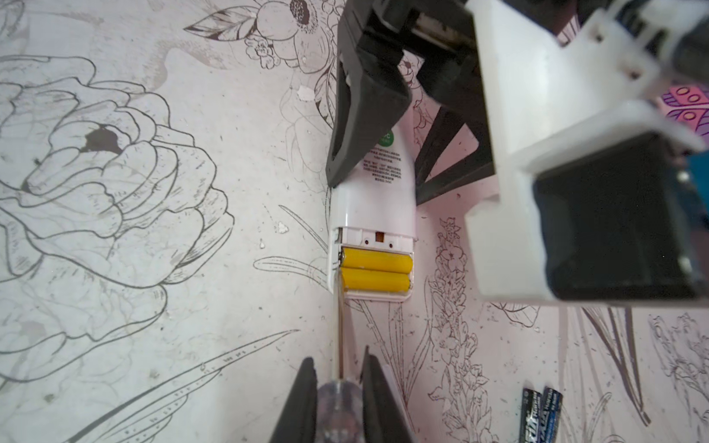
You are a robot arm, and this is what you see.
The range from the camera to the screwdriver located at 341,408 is 74 millimeters.
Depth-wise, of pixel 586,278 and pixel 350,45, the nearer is pixel 586,278.
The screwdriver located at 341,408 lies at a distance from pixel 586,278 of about 62 millimeters.
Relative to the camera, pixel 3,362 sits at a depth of 104 millimeters.
